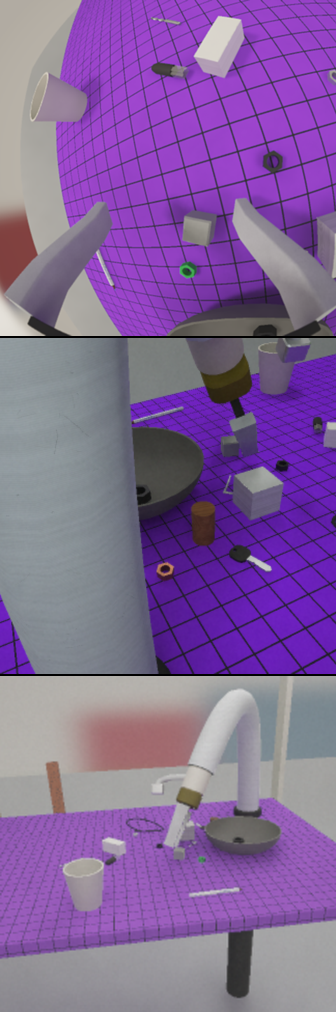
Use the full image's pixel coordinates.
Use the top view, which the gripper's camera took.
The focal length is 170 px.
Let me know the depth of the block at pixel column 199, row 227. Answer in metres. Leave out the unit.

0.127

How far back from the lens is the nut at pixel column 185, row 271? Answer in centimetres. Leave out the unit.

15.5

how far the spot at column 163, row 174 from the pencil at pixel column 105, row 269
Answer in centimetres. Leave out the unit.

18.9

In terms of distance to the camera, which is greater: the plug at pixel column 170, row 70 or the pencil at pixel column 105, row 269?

pencil

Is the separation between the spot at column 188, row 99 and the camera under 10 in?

Yep.

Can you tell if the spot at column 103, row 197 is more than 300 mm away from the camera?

Nope.

